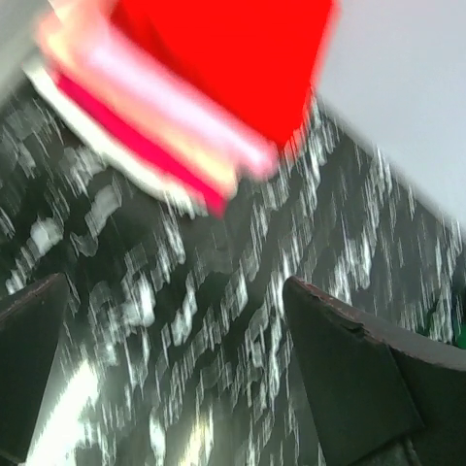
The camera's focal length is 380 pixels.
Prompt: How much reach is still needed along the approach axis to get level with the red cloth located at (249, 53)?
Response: 29.5cm.

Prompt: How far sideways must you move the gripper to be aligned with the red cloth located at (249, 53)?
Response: 6.8cm to the right.

